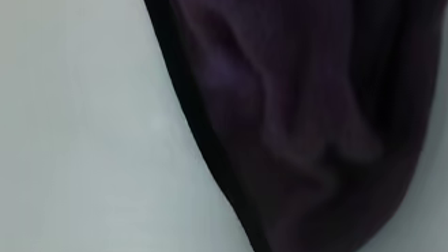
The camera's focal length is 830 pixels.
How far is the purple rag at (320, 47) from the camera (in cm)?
29.3
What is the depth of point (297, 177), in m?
0.312
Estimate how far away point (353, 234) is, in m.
0.323
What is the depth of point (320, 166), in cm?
30.9
